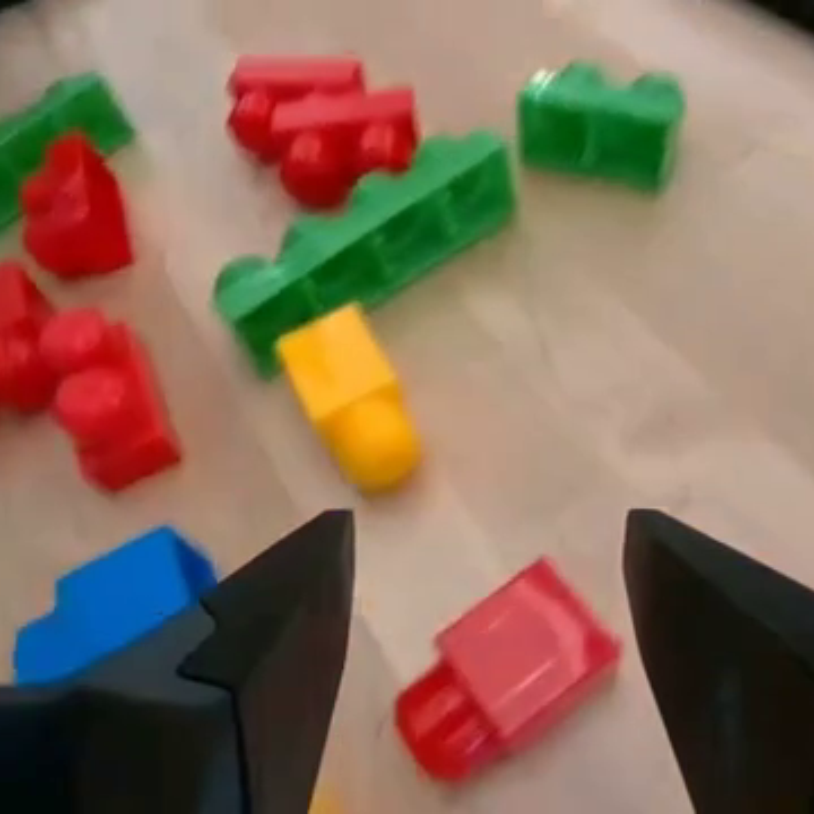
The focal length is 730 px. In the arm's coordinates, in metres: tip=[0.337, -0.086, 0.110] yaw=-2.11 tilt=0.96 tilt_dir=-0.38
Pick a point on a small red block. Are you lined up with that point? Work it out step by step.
Small red block: at (507, 663)
Going straight down, the gripper lands at: (543, 671)
Error right in the picture ~ -0.008 m
Error up in the picture ~ 0.002 m
Picture right, in the arm's axes = (cos(yaw), sin(yaw)) = (cos(-2.11), sin(-2.11)) = (-0.513, -0.858)
Picture up, in the arm's axes = (-sin(yaw), cos(yaw)) = (0.858, -0.513)
Move = error right * picture right + error up * picture up = -0.008 * (-0.513, -0.858) + 0.002 * (0.858, -0.513) = (0.006, 0.006) m
Goal = tip + move = (0.337, -0.086) + (0.006, 0.006) = (0.343, -0.080) m
Distance to move = sqrt(0.006**2 + 0.006**2) = 0.008 m
Lined up (within 0.02 m)? 0.008 < 0.02, so yes
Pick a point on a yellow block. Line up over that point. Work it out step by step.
Yellow block: at (351, 394)
Going straight down, the gripper lands at: (543, 671)
Error right in the picture ~ -0.052 m
Error up in the picture ~ 0.088 m
Picture right, in the arm's axes = (cos(yaw), sin(yaw)) = (cos(-2.11), sin(-2.11)) = (-0.513, -0.858)
Picture up, in the arm's axes = (-sin(yaw), cos(yaw)) = (0.858, -0.513)
Move = error right * picture right + error up * picture up = -0.052 * (-0.513, -0.858) + 0.088 * (0.858, -0.513) = (0.102, -0.001) m
Goal = tip + move = (0.337, -0.086) + (0.102, -0.001) = (0.439, -0.087) m
Distance to move = sqrt(0.102**2 + (-0.001)**2) = 0.102 m
Lined up before moving (within 0.02 m)? 0.102 >= 0.02, so no
